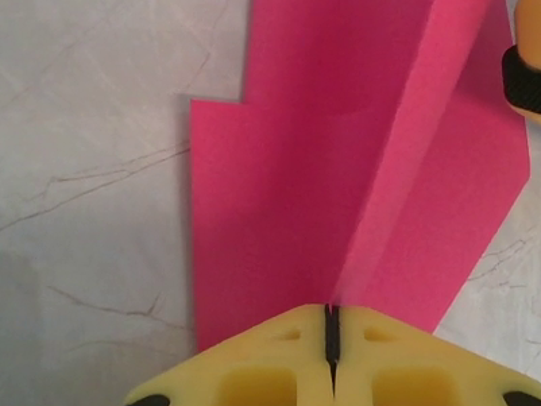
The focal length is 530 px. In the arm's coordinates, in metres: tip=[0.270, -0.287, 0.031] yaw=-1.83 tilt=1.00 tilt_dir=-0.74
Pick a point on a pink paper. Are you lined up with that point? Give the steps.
Pink paper: pixel (362, 176)
Where the gripper would land if lowered straight down: (292, 339)
Gap right in the image ≈ 0.010 m
Gap up in the image ≈ 0.032 m
Image right, in the arm's axes = (cos(yaw), sin(yaw)) = (cos(-1.83), sin(-1.83)) = (-0.256, -0.967)
Image up, in the arm's axes = (-sin(yaw), cos(yaw)) = (0.967, -0.256)
Move = gap right × image right + gap up × image up = 0.010 × (-0.256, -0.967) + 0.032 × (0.967, -0.256) = (0.028, -0.018) m
Target = tip + move = (0.270, -0.287) + (0.028, -0.018) = (0.298, -0.305) m
Distance to move = √(0.028² + (-0.018)²) = 0.033 m
Lined up (within 0.02 m)? 0.033 ≥ 0.02, so no
